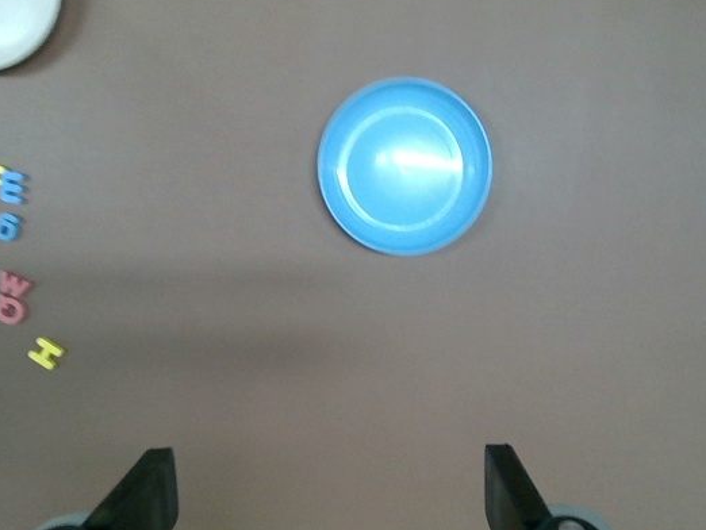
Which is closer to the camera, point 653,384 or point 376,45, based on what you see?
point 376,45

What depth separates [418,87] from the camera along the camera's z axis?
58.8 centimetres

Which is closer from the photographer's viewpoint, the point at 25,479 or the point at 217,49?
the point at 217,49

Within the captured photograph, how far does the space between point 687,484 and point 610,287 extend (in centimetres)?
28.2

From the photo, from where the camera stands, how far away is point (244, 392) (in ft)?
2.151

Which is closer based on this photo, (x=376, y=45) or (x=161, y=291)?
(x=376, y=45)

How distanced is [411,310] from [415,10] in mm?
350

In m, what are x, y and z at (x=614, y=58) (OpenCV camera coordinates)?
(0.304, -0.240, 0.595)

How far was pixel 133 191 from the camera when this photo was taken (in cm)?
62.8

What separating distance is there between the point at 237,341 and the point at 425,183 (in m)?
0.298

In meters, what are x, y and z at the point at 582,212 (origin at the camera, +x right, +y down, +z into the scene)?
(0.274, -0.062, 0.617)

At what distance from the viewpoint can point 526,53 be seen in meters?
0.597

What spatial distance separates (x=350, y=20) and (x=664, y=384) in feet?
1.916

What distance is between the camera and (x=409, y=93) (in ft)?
1.954

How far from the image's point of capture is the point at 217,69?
0.609 m

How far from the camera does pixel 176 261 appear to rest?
63.7 cm

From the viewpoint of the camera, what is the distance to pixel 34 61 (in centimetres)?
61.3

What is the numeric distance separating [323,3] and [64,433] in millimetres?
616

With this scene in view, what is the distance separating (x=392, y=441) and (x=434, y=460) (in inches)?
2.33

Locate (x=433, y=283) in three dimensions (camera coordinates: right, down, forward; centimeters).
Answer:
(9.7, 2.2, 63.2)

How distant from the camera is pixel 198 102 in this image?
614 millimetres
